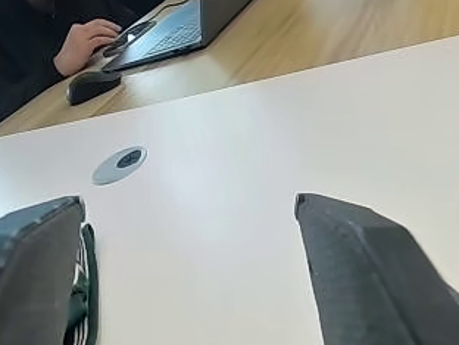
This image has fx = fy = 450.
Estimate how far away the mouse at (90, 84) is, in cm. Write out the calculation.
Physical span ≈ 8.8 cm
Edge pixels: (68, 95), (116, 72)
Span in the image = sqrt((116 - 68)^2 + (95 - 72)^2) = 53 px
Distance from the camera = focal length * physical span / span in the image = 450 * 8.8 / 53 = 74.7 cm
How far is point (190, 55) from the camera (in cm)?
67.4
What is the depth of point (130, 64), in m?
0.787
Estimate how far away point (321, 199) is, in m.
0.099
